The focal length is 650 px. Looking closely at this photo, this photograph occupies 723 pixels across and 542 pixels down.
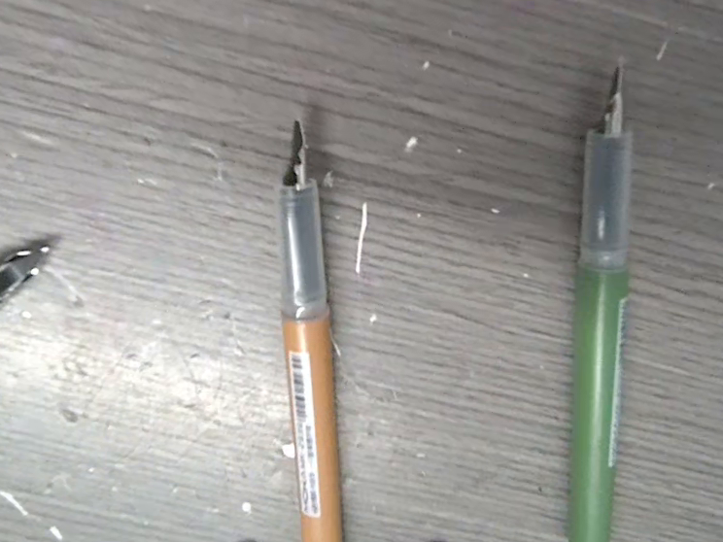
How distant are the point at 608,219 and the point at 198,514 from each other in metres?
0.13

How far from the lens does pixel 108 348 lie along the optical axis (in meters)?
0.17

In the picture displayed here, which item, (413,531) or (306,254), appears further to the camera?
(413,531)

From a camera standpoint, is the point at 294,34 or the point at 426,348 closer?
the point at 294,34

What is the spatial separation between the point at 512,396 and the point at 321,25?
102 millimetres

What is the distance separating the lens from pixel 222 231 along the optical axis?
159 mm

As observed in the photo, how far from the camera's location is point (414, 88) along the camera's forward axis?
0.15 m

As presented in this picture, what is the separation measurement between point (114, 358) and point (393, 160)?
85 millimetres

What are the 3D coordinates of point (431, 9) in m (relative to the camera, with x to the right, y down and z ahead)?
(0.016, -0.057, 0.146)

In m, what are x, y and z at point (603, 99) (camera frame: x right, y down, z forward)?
(0.058, -0.039, 0.155)

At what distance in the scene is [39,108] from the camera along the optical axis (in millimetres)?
148

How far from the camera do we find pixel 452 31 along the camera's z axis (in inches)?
5.83

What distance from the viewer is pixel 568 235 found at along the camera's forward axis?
0.17 metres

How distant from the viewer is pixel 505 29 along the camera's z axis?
149mm

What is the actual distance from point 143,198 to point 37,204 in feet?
0.08

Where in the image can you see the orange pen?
(312,400)

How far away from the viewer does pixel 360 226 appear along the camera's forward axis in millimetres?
161
